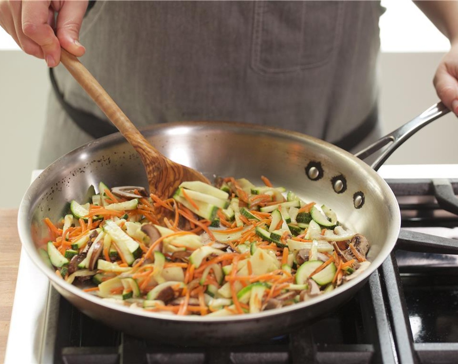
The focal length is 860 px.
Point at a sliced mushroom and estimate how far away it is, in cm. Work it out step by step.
Pixel: (129, 191)
Opposite edges: (111, 191), (147, 192)
Size in pixels = sqrt((147 - 111)^2 + (192 - 191)^2) = 36 px
Physical size ≈ 3.1 cm
Distance = focal length * physical size / size in pixels = 860 * 3.1 / 36 = 74.1 cm
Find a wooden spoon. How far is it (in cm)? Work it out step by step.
Pixel: (148, 154)
Opposite edges: (61, 49), (177, 186)
Size in pixels = sqrt((177 - 61)^2 + (186 - 49)^2) = 180 px
Physical size ≈ 14.8 cm
Distance = focal length * physical size / size in pixels = 860 * 14.8 / 180 = 70.7 cm
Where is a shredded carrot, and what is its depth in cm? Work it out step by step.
Pixel: (233, 286)
Opposite edges: (234, 257), (239, 313)
Size in pixels = sqrt((239 - 234)^2 + (313 - 257)^2) = 56 px
Physical size ≈ 4.0 cm
Distance = focal length * physical size / size in pixels = 860 * 4.0 / 56 = 61.4 cm
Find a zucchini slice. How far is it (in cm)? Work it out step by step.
Pixel: (205, 189)
Opposite edges: (181, 182), (228, 196)
Size in pixels = sqrt((228 - 181)^2 + (196 - 182)^2) = 49 px
Physical size ≈ 4.0 cm
Distance = focal length * physical size / size in pixels = 860 * 4.0 / 49 = 70.2 cm
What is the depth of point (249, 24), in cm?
82.9
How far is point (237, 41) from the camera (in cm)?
83.3
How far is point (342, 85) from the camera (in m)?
0.89
